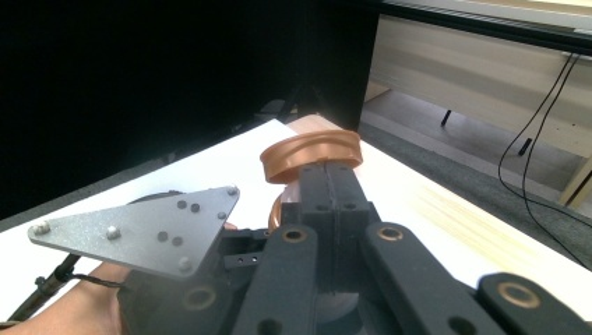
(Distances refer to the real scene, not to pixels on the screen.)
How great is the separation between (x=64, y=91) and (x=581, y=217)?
184.9 centimetres

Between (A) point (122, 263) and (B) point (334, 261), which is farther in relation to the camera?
(A) point (122, 263)

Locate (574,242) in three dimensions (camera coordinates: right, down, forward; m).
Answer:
(1.072, 0.288, 1.159)

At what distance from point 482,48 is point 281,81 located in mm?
799

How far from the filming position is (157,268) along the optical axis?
0.417 feet

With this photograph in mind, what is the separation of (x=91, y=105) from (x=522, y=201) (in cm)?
165.0

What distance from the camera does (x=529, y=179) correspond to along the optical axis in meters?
1.374

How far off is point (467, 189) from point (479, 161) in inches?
7.83

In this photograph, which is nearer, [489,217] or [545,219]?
[489,217]

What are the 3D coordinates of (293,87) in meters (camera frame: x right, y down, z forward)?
(-0.006, -0.303, 1.152)

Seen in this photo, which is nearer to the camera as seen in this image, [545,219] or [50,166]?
[50,166]

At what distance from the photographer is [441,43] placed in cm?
128.2

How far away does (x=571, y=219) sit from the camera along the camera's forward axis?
1.235m

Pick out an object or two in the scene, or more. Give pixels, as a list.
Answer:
- raised lid (312,152)

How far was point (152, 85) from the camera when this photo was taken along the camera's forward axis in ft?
2.771

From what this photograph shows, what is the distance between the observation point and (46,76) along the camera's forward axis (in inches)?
27.27

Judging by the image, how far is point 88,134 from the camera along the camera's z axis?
814mm

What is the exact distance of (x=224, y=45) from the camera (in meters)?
0.900
